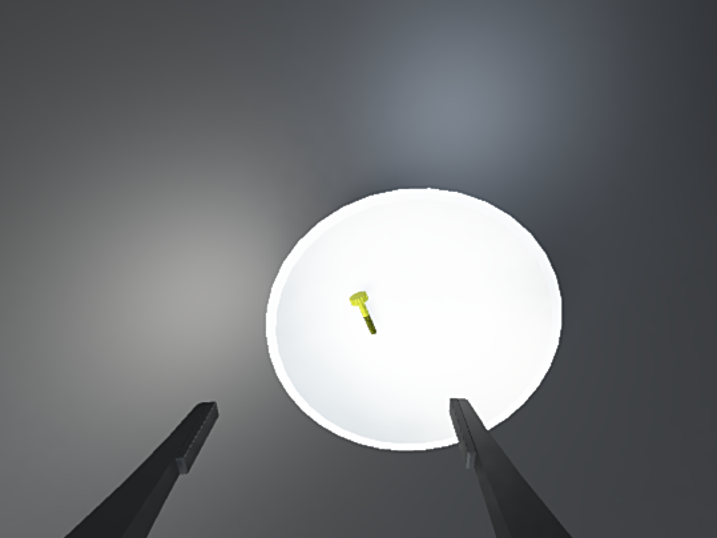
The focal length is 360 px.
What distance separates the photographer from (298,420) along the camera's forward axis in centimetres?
16.4

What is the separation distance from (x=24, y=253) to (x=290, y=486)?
0.15 m

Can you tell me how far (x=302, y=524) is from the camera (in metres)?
0.19

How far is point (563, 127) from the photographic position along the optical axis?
0.392 feet

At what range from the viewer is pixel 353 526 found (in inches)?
7.35

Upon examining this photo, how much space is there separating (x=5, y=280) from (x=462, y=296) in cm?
17.8

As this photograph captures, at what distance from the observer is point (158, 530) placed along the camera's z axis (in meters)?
0.19

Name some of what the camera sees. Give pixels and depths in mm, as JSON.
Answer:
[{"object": "bowl", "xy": [426, 312], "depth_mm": 139}, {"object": "bolt", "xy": [366, 316], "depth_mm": 135}]

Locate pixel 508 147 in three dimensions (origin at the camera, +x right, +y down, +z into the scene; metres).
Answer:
(0.053, -0.042, 0.122)

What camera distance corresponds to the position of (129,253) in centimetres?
14.0

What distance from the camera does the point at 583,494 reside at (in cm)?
17.4

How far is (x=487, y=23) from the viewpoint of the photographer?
111 mm

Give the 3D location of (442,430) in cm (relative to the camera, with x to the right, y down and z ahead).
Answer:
(3.4, 6.4, 13.6)

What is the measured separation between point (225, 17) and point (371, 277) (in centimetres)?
9.4

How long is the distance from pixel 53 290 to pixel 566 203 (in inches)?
7.85
